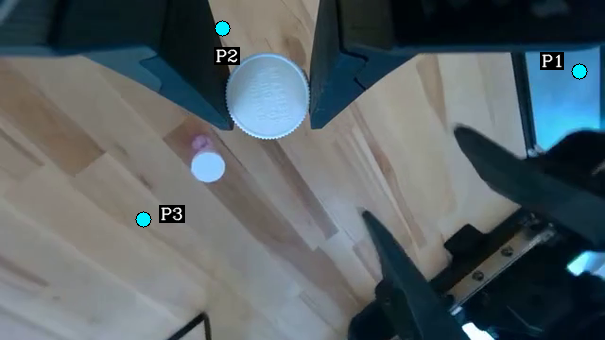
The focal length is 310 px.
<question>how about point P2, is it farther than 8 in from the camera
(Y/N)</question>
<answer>Y</answer>
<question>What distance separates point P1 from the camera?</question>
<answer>17.8 in</answer>
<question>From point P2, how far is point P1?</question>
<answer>20.5 in</answer>
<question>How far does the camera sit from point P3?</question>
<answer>12.2 in</answer>
